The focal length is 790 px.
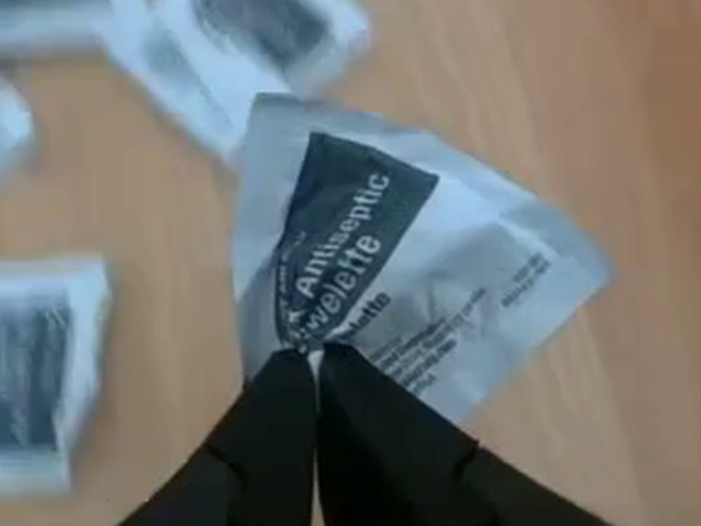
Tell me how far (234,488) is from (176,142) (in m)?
0.140

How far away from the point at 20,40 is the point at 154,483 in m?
0.119

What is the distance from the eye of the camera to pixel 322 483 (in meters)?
0.092

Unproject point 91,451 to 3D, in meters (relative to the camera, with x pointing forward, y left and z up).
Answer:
(0.169, 0.058, -0.042)

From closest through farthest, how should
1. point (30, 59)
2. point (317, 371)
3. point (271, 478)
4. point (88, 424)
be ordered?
1. point (271, 478)
2. point (317, 371)
3. point (88, 424)
4. point (30, 59)

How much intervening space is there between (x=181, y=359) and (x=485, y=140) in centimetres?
9.0

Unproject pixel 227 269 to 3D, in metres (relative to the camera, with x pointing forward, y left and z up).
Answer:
(0.184, 0.029, -0.001)

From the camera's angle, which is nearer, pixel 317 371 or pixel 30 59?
pixel 317 371

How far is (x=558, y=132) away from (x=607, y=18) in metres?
0.036

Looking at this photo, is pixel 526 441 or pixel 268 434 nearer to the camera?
pixel 268 434

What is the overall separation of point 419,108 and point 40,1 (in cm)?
10.5

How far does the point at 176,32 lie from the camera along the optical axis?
0.654ft

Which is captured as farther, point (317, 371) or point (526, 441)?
point (526, 441)

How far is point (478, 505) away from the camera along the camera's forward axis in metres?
0.065

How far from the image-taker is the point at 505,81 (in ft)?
0.666

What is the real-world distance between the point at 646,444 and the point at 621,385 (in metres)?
0.013

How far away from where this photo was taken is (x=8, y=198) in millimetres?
186

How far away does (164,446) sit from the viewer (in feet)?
0.561

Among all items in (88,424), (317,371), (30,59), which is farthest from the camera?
(30,59)

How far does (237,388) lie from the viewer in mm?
176

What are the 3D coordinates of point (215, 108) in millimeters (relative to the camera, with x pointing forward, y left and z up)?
(193, 34, 39)

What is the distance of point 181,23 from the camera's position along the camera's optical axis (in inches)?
7.90

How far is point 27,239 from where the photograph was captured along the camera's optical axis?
7.20 inches
